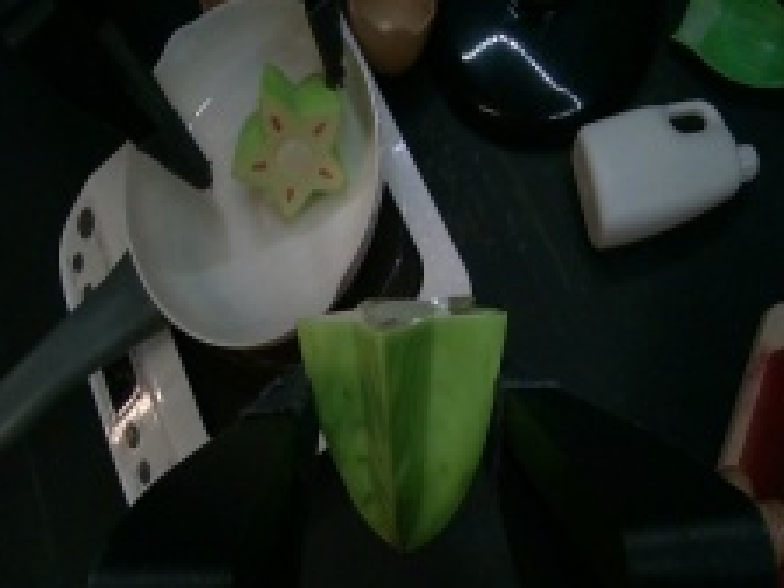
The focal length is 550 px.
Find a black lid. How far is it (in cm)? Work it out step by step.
Position in the image: (533, 47)
Edge pixels: (439, 8), (659, 8)
Size in pixels = 659 - 439 = 220 px
Physical size ~ 10.0 cm
Distance from the camera = focal length * physical size / size in pixels = 550 * 10.0 / 220 = 25.0 cm
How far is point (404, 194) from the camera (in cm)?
25.4
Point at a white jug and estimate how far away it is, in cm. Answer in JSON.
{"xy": [659, 169], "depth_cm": 22.4}
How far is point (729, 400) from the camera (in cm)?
22.5
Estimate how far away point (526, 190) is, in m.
0.257
